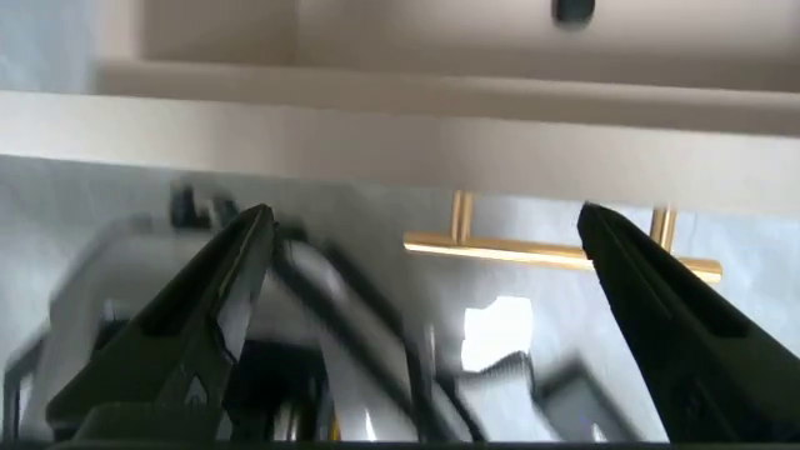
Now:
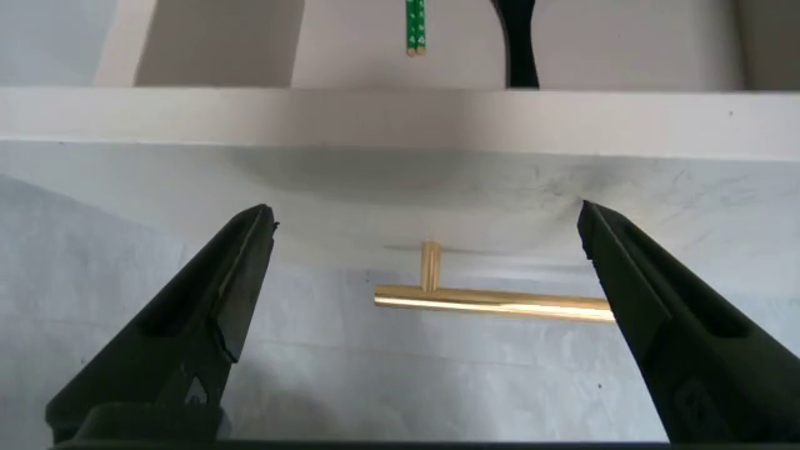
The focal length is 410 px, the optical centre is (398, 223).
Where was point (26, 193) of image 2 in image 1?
out of view
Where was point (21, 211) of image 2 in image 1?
out of view
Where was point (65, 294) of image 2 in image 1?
[84, 70]
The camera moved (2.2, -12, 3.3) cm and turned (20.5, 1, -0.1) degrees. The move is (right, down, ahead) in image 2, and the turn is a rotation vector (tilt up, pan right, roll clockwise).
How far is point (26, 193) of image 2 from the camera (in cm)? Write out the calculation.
In image 1: out of view, so can't triangulate
Depth ~ 71.3 cm
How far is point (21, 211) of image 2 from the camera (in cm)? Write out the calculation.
In image 1: out of view, so can't triangulate
Depth ~ 70.0 cm
